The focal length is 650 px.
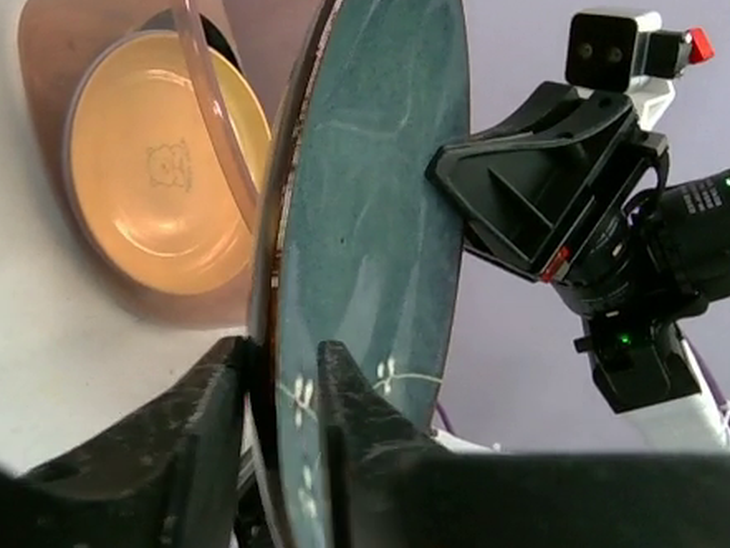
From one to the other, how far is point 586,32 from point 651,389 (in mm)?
227

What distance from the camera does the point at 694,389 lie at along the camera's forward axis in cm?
44.2

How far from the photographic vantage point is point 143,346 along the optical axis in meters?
0.490

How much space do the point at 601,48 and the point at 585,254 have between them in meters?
0.113

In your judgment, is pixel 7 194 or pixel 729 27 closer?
pixel 7 194

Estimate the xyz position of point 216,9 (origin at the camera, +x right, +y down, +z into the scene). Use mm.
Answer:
(-150, -266, 641)

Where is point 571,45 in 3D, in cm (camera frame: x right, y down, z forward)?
(11.6, -12.9, 37.8)

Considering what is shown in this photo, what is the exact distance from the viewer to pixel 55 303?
0.414 meters

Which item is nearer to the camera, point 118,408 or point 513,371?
point 118,408

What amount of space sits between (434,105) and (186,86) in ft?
1.014

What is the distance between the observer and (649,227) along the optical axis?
384mm

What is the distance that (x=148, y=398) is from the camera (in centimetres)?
48.2

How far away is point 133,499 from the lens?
5.5cm

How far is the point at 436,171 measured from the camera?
0.281m

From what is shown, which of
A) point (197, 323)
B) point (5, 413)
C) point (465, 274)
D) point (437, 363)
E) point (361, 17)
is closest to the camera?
point (361, 17)

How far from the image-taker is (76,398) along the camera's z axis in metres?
0.414

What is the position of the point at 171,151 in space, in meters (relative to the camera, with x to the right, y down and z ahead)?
(-0.155, -0.098, 0.509)

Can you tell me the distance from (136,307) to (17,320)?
0.115m

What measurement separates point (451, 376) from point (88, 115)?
23.59 inches

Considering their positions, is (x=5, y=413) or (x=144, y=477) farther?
(x=5, y=413)

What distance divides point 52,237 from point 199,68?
16.8 cm

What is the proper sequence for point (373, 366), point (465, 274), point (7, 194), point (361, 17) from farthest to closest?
1. point (465, 274)
2. point (7, 194)
3. point (373, 366)
4. point (361, 17)

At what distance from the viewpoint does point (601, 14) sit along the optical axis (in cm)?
36.2
